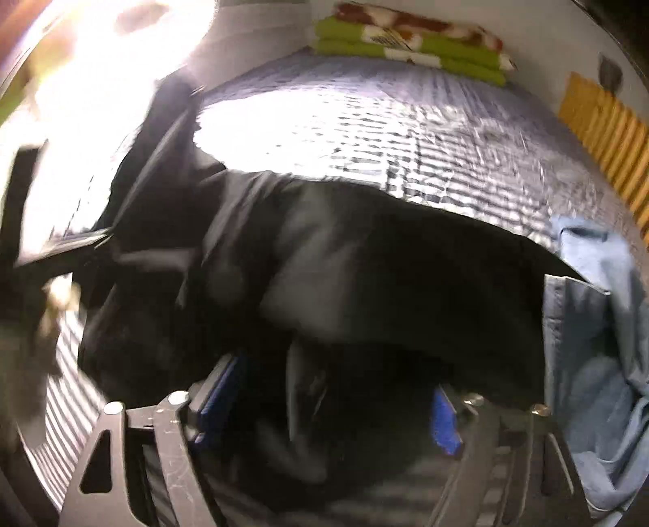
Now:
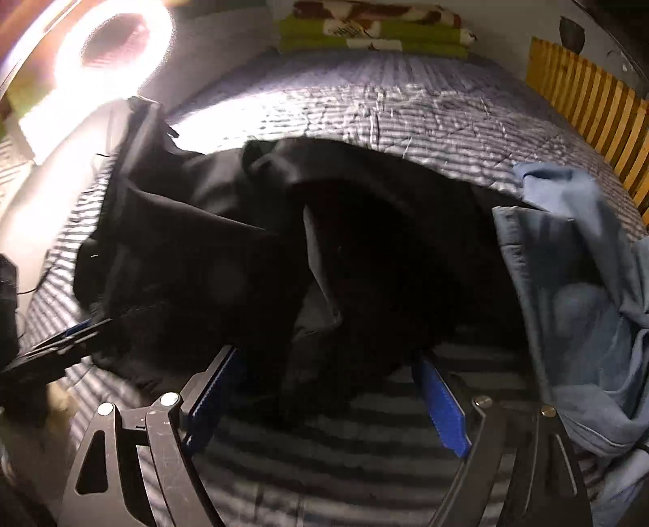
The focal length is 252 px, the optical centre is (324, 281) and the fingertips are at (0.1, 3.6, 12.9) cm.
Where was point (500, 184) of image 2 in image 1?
[537, 235]
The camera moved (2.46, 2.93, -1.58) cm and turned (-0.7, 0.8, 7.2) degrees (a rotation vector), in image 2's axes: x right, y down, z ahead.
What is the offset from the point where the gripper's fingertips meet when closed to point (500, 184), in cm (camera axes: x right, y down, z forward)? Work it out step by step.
In image 1: (537, 235)
Lens distortion: too large to triangulate
Estimated depth ≈ 22.1 cm
Right of the camera ≈ 20.1 cm
Down from the camera ≈ -11.2 cm
Offset = (right, down, depth) - fingertips = (20.1, -11.2, 22.1) - (0.1, 3.6, 12.9) = (20.0, -14.8, 9.2) cm
Between the fingers? no
